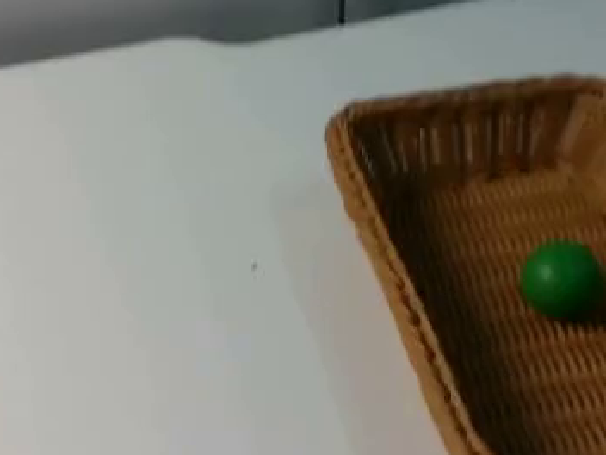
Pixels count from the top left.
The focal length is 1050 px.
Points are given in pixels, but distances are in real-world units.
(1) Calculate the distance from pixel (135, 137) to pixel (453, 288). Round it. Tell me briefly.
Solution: roughly 26 cm
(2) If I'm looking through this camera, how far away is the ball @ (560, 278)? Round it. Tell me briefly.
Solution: It's roughly 56 cm from the lens.
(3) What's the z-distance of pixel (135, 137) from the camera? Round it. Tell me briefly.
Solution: I'd say 73 cm.
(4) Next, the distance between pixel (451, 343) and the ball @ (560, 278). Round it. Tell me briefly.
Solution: I'd say 7 cm.
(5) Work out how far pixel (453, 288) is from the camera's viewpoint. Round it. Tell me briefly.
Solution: About 60 cm from the camera.
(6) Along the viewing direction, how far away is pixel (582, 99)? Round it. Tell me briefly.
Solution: Roughly 65 cm from the viewpoint.
